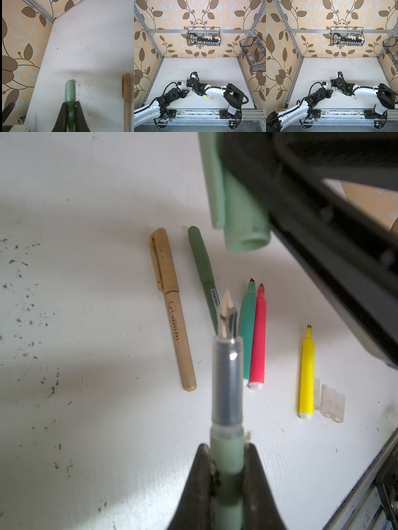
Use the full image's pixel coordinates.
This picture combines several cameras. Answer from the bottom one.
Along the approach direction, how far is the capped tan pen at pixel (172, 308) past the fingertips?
around 11.2 centimeters
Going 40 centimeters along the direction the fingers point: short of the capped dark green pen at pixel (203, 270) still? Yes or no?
no
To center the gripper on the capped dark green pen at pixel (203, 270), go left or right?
left
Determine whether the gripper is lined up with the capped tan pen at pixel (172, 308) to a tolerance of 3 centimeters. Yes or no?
no
